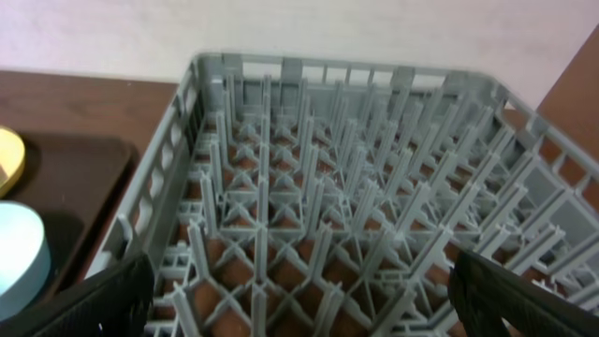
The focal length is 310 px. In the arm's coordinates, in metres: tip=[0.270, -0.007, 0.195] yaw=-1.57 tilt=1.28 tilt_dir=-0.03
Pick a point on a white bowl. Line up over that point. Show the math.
White bowl: at (23, 244)
Going straight down, the gripper lands: below the image
Error right in the image ≈ -0.256 m
Error up in the image ≈ 0.122 m
Image right, in the arm's axes = (cos(yaw), sin(yaw)) = (cos(-1.57), sin(-1.57)) = (0.001, -1.000)
Image up, in the arm's axes = (-sin(yaw), cos(yaw)) = (1.000, 0.001)
Move = error right · image right + error up · image up = -0.256 · (0.001, -1.000) + 0.122 · (1.000, 0.001) = (0.122, 0.256) m
Target = tip + move = (0.270, -0.007) + (0.122, 0.256) = (0.392, 0.249) m
Distance to move = √(0.122² + 0.256²) = 0.284 m
Lined up before the move (within 0.02 m)? 0.284 ≥ 0.02, so no
